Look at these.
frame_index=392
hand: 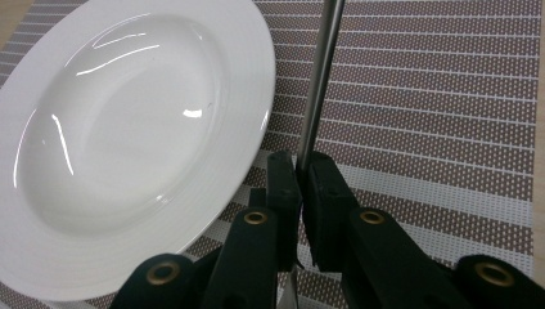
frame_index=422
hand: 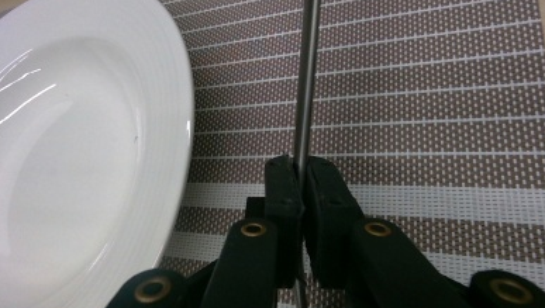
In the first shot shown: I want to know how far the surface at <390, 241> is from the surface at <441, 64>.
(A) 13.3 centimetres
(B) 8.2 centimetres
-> A
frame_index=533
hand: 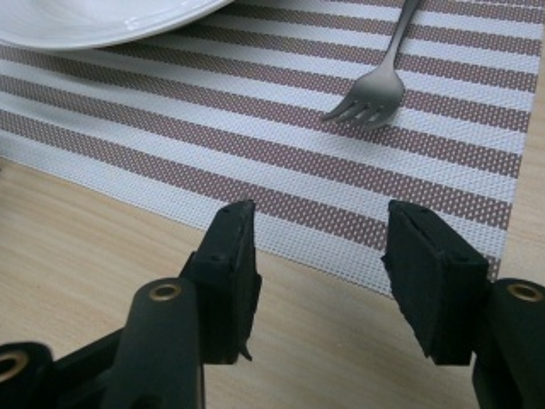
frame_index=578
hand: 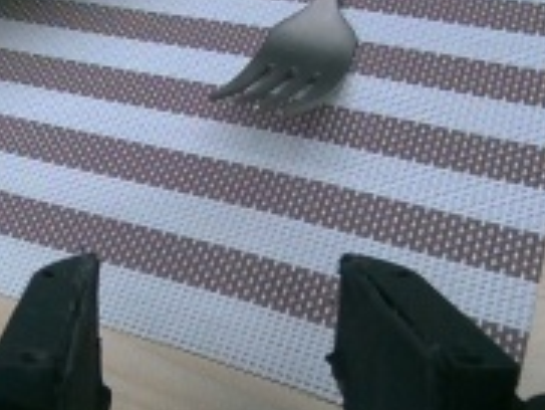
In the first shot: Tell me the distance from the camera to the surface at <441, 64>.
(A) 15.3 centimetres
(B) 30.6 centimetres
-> A
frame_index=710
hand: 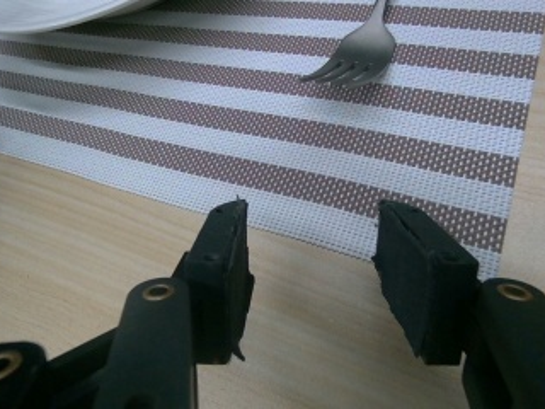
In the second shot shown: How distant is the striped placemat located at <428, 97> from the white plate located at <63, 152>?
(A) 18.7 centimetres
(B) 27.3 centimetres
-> A
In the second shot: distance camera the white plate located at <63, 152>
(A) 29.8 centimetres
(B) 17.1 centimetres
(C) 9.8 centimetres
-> B
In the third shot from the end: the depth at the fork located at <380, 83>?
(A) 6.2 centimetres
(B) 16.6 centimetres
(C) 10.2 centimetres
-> B
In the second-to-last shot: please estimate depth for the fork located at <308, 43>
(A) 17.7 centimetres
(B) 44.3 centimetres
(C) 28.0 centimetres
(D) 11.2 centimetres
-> A
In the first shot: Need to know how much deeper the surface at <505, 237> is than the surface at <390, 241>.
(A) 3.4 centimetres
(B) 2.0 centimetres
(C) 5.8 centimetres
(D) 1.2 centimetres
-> C
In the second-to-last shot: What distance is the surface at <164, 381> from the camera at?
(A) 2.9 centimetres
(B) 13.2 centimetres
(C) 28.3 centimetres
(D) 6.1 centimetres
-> B
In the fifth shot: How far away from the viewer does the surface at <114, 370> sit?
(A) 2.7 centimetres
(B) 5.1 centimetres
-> B
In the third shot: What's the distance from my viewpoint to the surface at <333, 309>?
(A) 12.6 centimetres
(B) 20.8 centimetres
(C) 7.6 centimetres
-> A
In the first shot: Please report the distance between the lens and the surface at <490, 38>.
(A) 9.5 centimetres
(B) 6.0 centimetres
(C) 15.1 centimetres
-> C
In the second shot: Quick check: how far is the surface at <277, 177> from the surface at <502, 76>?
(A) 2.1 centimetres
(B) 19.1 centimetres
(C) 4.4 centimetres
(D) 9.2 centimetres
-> D
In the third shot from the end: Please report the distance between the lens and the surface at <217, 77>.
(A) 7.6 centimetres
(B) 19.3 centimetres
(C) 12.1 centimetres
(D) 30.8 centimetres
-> B
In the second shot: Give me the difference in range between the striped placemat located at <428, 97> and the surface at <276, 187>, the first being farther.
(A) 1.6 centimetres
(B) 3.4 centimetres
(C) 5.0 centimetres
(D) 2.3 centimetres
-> B
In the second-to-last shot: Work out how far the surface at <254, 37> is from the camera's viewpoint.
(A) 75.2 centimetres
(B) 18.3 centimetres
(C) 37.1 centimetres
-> B
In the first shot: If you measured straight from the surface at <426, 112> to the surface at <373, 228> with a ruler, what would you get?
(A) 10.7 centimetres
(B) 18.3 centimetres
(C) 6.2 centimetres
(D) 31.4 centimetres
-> A
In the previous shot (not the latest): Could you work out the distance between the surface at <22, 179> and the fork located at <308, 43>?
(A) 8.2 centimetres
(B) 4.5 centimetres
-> A
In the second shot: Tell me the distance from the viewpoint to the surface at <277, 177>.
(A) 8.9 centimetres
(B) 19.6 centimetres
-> A
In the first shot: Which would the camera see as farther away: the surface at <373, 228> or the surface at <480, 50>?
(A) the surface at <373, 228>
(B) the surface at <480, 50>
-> B
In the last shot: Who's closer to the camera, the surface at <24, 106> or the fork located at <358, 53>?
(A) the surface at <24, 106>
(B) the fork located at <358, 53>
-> B
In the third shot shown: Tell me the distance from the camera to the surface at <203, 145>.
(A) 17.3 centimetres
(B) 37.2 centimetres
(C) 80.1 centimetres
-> A
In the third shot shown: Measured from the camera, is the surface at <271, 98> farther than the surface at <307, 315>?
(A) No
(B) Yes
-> B
